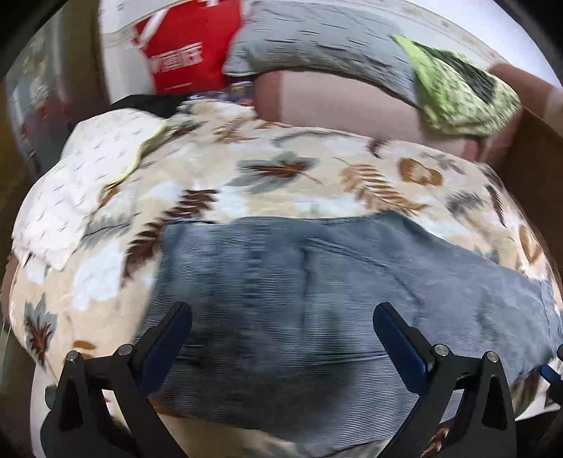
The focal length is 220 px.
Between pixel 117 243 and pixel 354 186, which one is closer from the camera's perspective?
pixel 117 243

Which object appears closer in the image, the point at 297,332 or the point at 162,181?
the point at 297,332

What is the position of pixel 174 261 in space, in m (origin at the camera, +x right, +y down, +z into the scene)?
(-0.102, 0.019, 0.190)

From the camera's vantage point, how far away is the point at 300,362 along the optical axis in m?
0.13

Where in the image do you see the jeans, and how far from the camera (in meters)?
[316,281], 0.179 meters

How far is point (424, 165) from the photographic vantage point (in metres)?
0.42

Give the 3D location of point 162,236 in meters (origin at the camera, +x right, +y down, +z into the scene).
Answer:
(-0.129, -0.006, 0.212)

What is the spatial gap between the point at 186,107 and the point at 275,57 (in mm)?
312

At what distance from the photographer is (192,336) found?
0.14 metres

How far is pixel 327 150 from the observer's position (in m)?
0.41

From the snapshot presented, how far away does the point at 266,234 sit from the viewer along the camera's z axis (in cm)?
20.0

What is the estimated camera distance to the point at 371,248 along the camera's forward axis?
22.9cm

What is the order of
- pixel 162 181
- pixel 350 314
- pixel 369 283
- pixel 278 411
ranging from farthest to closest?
pixel 162 181
pixel 369 283
pixel 350 314
pixel 278 411

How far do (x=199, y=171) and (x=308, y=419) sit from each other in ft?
1.17

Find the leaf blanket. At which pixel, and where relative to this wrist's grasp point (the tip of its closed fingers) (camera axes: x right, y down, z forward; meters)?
(282, 183), offset (0.003, -0.125, 0.193)

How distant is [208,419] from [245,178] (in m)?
0.32

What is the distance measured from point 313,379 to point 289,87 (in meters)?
0.66

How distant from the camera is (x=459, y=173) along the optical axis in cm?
41.6

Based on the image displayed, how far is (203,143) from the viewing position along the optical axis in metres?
0.38
